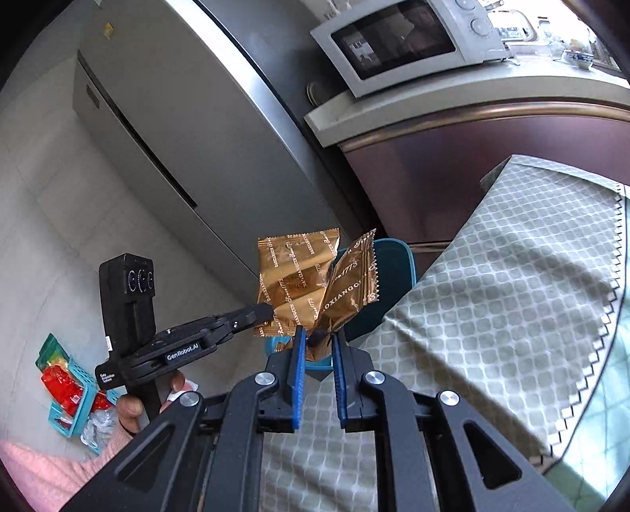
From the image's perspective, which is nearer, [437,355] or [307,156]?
[437,355]

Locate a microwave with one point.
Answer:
[406, 41]

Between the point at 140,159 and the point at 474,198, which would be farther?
the point at 140,159

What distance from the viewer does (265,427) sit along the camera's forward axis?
6.1cm

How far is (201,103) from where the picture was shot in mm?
432

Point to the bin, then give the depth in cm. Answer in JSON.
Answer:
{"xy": [395, 276], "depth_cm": 35.0}

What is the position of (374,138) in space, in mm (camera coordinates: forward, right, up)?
(452, 121, 243)

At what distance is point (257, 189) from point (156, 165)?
45.7 cm

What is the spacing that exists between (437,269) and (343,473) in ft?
0.559

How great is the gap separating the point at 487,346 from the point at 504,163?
0.856 ft

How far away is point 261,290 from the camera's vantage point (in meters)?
0.240

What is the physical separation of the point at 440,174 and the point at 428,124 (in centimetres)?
11.3

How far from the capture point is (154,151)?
62.3 cm

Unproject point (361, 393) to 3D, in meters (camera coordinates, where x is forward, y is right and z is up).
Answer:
(0.071, 0.015, -0.045)

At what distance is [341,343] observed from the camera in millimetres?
100

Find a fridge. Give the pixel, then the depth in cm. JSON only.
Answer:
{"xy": [175, 137], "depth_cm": 54.3}

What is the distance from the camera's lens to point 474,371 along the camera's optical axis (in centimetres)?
11.4

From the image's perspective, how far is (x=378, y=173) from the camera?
1.693 ft

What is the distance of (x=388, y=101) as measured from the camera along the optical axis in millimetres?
394

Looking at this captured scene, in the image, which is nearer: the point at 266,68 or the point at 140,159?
the point at 266,68
